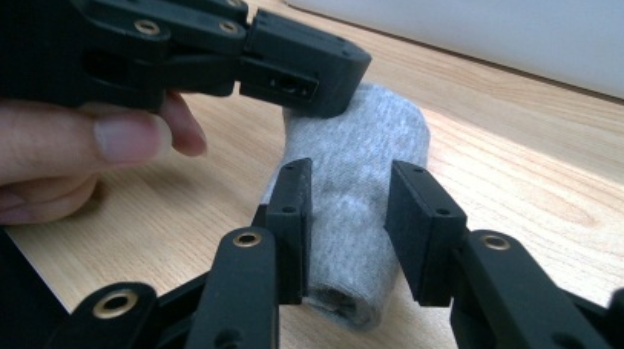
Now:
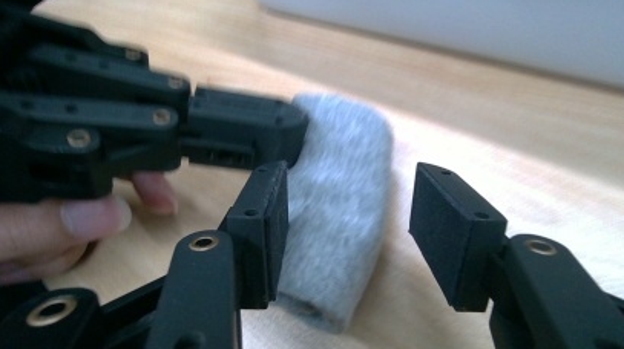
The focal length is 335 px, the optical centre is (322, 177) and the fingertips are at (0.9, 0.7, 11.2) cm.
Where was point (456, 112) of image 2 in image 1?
[487, 114]
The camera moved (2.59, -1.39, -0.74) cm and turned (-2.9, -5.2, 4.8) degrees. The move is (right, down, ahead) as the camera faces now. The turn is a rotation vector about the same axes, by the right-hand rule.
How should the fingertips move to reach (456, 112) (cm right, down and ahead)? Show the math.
Same point in image 1: (487, 114)
Lens distortion: small
With the camera's turn undone = (487, 114) rotated by (2.9, 5.2, -4.8) degrees = (522, 77)
Parallax in x = 522 - 456 = 66 px
Pixels from centre = 522 - 322 = 200 px
Depth = (focal length · move right - pixels from centre · move ahead) / parallax = (335 · 2.59 - 200 · (-0.74)) / 66 = (867.65 - (-148)) / 66 = 1015.65 / 66 = 15.4 cm
Right of the camera = (x - centre x) · depth / focal length = (456 - 322) · 15.4 / 335 = 6.2 cm
Down from the camera = (y - centre y) · depth / focal length = (112 - 177) · 15.4 / 335 = -3.0 cm
Offset = (right, down, depth) - fingertips = (6.2, -3.0, 15.4) - (0.9, 0.7, 11.2) = (5.3, -3.7, 4.2) cm
Would closing now pinch that exact spot? no
